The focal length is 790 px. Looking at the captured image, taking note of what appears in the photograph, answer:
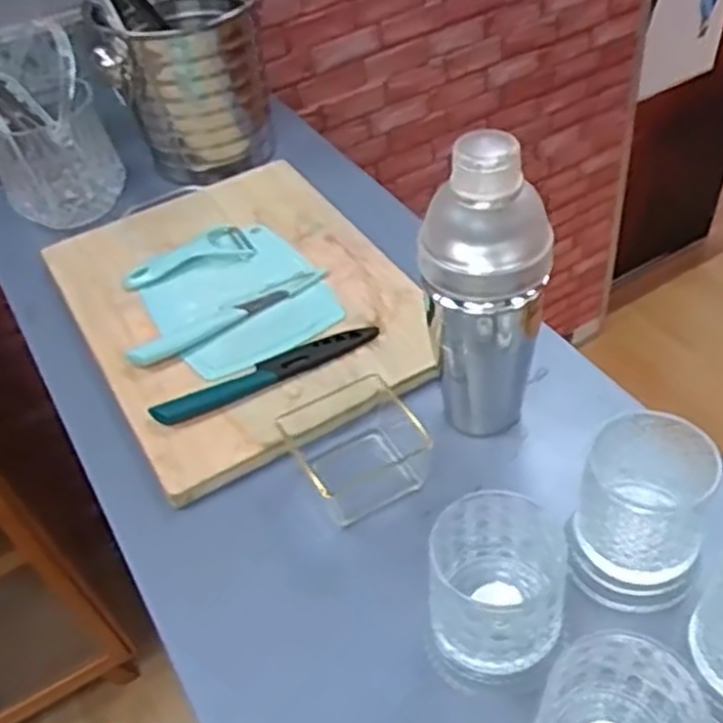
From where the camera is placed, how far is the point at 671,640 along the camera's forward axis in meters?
0.483

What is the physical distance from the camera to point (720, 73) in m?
1.946

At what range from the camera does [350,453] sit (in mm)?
597

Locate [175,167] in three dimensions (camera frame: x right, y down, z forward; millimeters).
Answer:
(-203, -212, 895)

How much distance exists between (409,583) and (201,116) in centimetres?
54.6

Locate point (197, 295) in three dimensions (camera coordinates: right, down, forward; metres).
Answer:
(-0.145, -0.058, 0.719)

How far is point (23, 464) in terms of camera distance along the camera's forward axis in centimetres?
120.4

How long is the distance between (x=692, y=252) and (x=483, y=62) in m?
1.138

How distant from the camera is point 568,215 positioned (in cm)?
176.0

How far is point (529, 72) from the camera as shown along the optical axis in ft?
5.018

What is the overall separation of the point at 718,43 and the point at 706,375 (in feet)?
2.577

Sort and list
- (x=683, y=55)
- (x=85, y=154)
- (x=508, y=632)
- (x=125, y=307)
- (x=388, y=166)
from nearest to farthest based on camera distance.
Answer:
(x=508, y=632) → (x=125, y=307) → (x=85, y=154) → (x=388, y=166) → (x=683, y=55)

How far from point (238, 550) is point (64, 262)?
0.356 metres

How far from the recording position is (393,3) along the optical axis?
1319mm

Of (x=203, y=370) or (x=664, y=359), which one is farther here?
(x=664, y=359)

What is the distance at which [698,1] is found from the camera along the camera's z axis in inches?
69.62

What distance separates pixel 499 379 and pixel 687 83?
5.407ft

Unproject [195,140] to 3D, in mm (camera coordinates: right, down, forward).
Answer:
(-176, -233, 867)

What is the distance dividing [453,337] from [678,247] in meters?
1.926

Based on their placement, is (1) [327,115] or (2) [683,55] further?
(2) [683,55]

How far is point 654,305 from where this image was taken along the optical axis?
196.1 cm

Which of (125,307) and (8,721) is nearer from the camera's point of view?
(125,307)

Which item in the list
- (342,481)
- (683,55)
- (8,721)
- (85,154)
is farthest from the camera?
(683,55)
